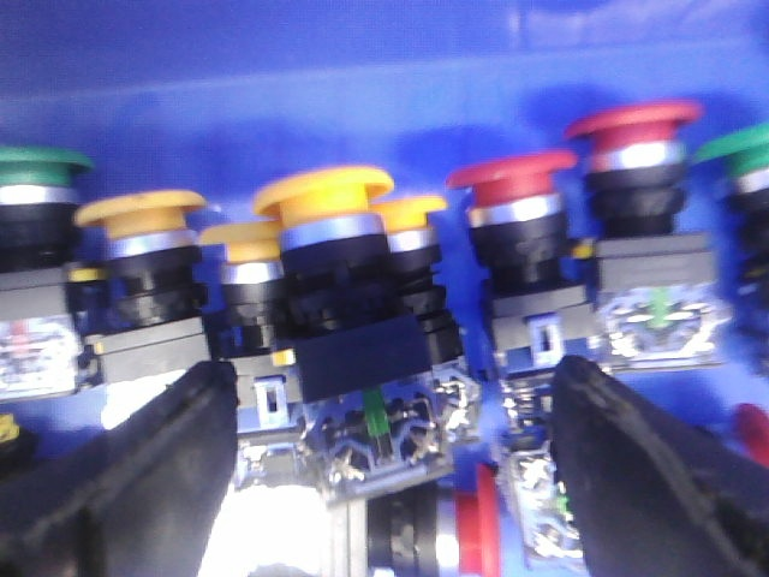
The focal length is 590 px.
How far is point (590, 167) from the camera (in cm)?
17.8
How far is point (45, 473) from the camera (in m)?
0.07
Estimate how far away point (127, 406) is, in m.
0.18
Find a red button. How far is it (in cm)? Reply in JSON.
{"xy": [508, 179], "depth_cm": 16.4}
